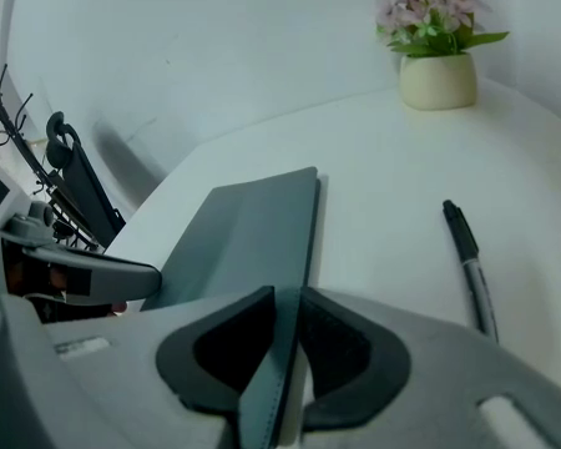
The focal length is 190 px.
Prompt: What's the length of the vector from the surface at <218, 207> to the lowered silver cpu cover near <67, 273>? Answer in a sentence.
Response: I don't see the lowered silver cpu cover anywhere in the frame.

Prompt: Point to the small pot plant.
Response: <433, 46>

